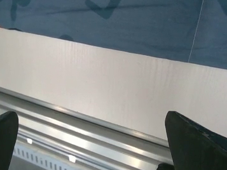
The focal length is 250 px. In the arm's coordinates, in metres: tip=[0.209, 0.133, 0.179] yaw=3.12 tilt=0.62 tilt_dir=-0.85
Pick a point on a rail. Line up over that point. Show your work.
Rail: pixel (84, 136)
Spot straight below the gripper: (155, 43)
Offset right in the picture ≈ -0.101 m
Offset up in the picture ≈ -0.174 m
Picture right, in the arm's axes = (cos(yaw), sin(yaw)) = (cos(3.12), sin(3.12)) = (-1.000, 0.022)
Picture up, in the arm's axes = (-sin(yaw), cos(yaw)) = (-0.022, -1.000)
Move = offset right * picture right + offset up * picture up = -0.101 * (-1.000, 0.022) + (-0.174) * (-0.022, -1.000) = (0.105, 0.172) m
Target = tip + move = (0.209, 0.133) + (0.105, 0.172) = (0.314, 0.305) m
Length of the move = sqrt(0.105^2 + 0.172^2) = 0.202 m
Already lined up (within 0.02 m)? 0.202 >= 0.02, so no
